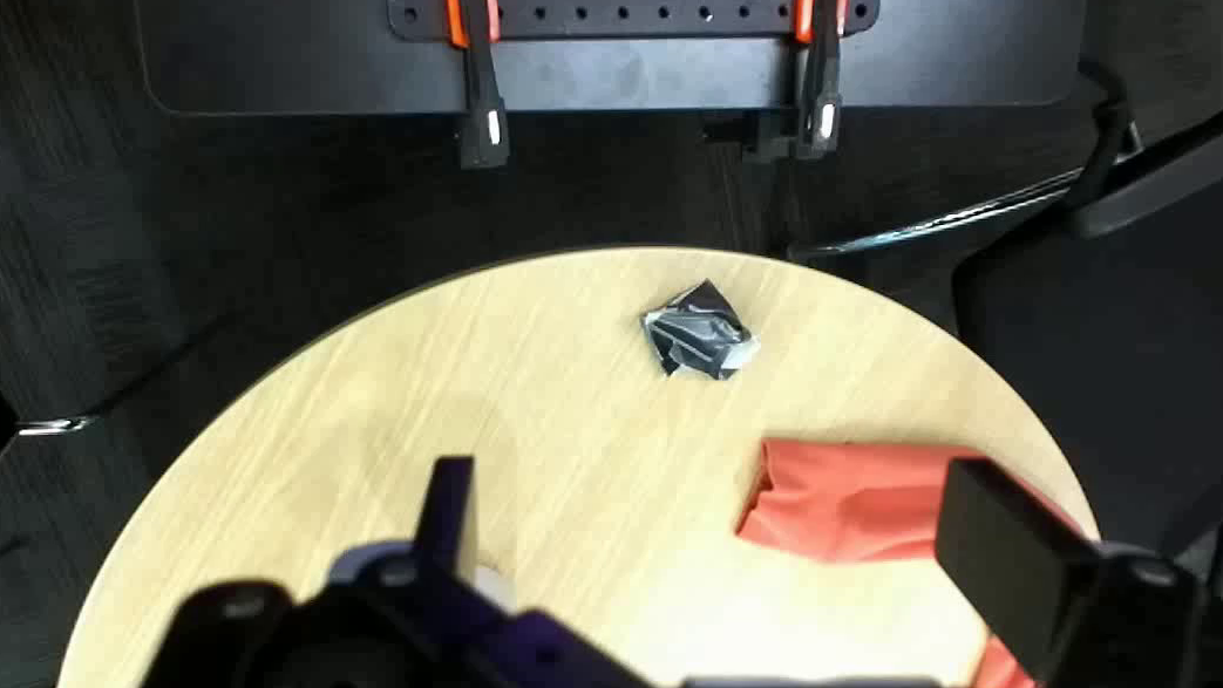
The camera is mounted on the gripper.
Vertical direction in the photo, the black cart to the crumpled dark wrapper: down.
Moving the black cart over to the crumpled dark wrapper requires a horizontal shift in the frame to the right.
